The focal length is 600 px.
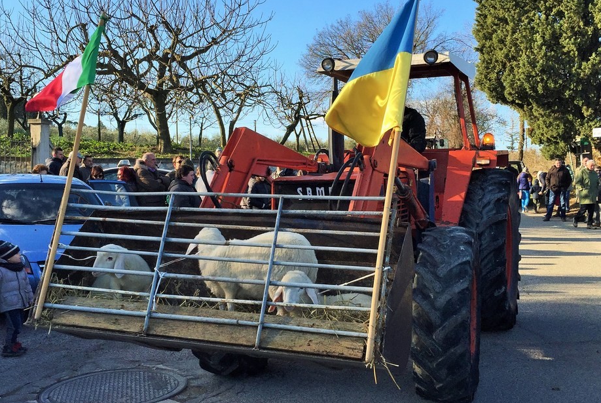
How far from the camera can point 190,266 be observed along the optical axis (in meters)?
4.41

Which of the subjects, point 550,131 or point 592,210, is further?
point 550,131

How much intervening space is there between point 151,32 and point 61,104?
15.6 m

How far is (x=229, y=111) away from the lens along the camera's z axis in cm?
2158

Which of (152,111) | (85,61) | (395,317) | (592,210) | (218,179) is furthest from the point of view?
(152,111)

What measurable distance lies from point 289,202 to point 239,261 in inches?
76.4

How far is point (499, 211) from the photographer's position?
597 cm

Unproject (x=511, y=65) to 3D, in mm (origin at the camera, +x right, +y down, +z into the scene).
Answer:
(9073, -5829, 26104)

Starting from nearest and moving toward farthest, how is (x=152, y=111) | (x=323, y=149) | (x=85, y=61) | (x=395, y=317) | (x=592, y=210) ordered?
(x=395, y=317), (x=85, y=61), (x=323, y=149), (x=592, y=210), (x=152, y=111)

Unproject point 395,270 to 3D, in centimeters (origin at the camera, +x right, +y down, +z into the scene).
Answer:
(56, 41, 358)

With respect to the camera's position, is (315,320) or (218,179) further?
(218,179)

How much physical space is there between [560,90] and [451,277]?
940 inches

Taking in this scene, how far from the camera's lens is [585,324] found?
6.65 m

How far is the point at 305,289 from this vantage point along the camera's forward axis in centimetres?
381

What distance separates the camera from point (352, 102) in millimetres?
3580

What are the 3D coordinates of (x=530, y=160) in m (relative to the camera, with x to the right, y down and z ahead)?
(13.29, -2.35, 35.15)

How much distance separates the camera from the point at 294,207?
5.31m

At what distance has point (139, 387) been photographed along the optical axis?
4.70 metres

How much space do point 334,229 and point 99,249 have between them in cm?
157

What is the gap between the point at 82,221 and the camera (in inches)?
173

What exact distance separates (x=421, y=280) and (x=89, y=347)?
11.8ft

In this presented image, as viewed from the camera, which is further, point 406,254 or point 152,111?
point 152,111

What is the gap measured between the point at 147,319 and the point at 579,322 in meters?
5.16
